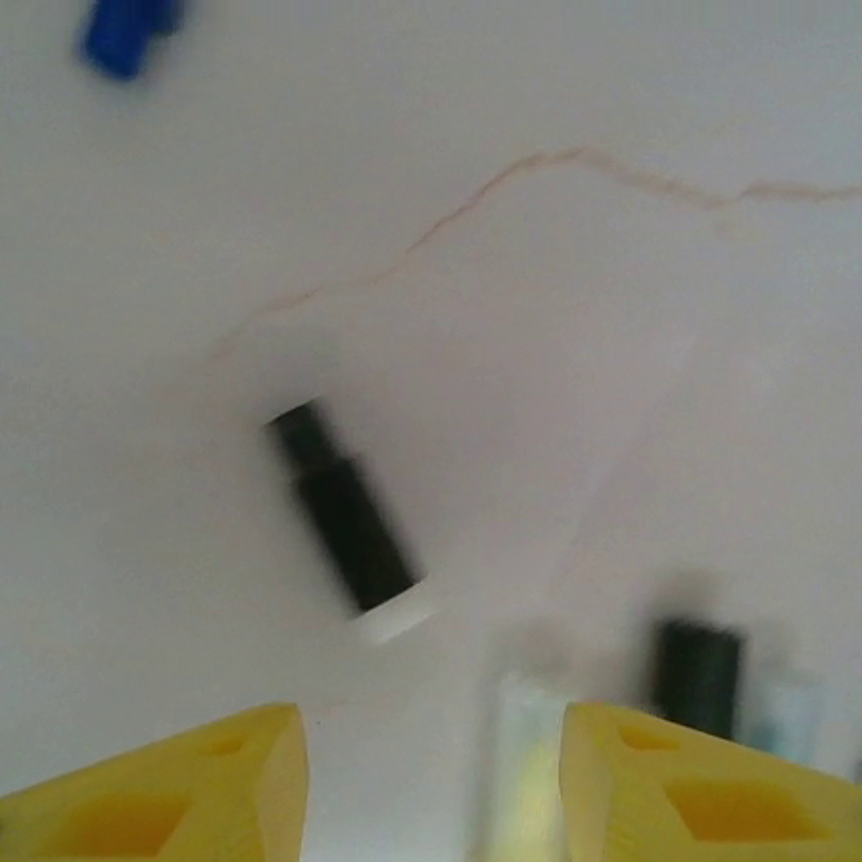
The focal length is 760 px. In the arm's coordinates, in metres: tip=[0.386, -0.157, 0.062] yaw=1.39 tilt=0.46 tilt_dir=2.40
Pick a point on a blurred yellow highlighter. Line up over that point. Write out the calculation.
Blurred yellow highlighter: pixel (521, 786)
Going straight down, the gripper lands at: (372, 641)
Error right in the image: about 0.026 m
Error up in the image: about -0.026 m
Image right, in the arm's axes = (cos(yaw), sin(yaw)) = (cos(1.39), sin(1.39)) = (0.180, 0.984)
Image up, in the arm's axes = (-sin(yaw), cos(yaw)) = (-0.984, 0.180)
Move = error right * image right + error up * image up = 0.026 * (0.180, 0.984) + (-0.026) * (-0.984, 0.180) = (0.030, 0.021) m
Goal = tip + move = (0.386, -0.157) + (0.030, 0.021) = (0.416, -0.136) m
Length of the move = sqrt(0.030^2 + 0.021^2) = 0.037 m
Lined up to begin with (within 0.02 m)? 0.037 >= 0.02, so no
